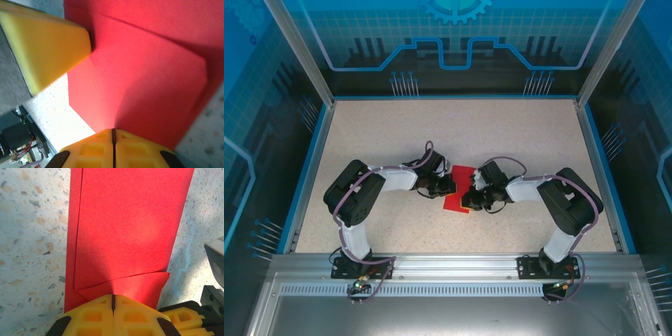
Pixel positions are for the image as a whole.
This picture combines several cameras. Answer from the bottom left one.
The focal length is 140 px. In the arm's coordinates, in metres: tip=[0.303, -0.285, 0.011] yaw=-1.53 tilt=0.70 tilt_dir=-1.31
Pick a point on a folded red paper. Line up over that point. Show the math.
Folded red paper: pixel (130, 220)
Going straight down, the gripper lands at: (111, 300)
Error right in the image ≈ 0.013 m
Error up in the image ≈ 0.054 m
Image right, in the arm's axes = (cos(yaw), sin(yaw)) = (cos(-1.53), sin(-1.53)) = (0.041, -0.999)
Image up, in the arm's axes = (-sin(yaw), cos(yaw)) = (0.999, 0.041)
Move = error right × image right + error up × image up = 0.013 × (0.041, -0.999) + 0.054 × (0.999, 0.041) = (0.054, -0.011) m
New position = tip + move = (0.303, -0.285) + (0.054, -0.011) = (0.357, -0.296) m
Length of the move = √(0.054² + (-0.011)²) = 0.055 m
Lined up already (within 0.02 m)? 0.055 ≥ 0.02, so no
